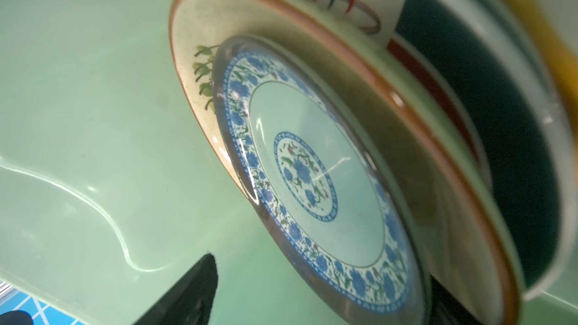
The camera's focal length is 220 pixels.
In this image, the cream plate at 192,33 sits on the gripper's left.
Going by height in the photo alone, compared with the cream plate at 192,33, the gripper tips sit lower.
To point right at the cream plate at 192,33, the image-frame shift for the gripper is up.
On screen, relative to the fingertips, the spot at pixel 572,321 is lower.
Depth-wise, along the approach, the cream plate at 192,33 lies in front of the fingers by 4.8 centimetres.
